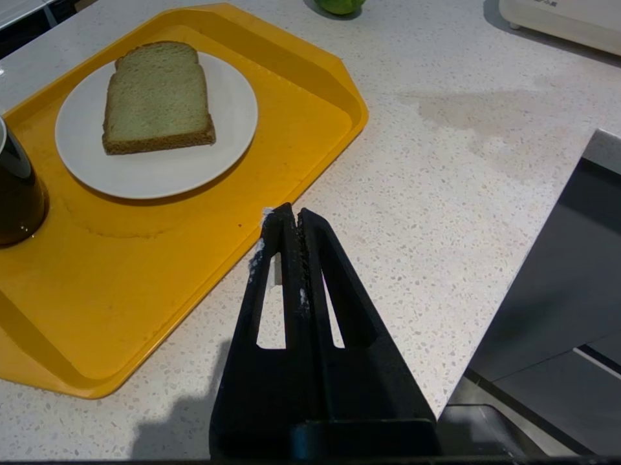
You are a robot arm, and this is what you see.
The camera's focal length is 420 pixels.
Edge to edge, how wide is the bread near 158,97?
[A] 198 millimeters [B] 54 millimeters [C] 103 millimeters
C
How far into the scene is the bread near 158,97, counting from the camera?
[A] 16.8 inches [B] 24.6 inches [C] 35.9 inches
A
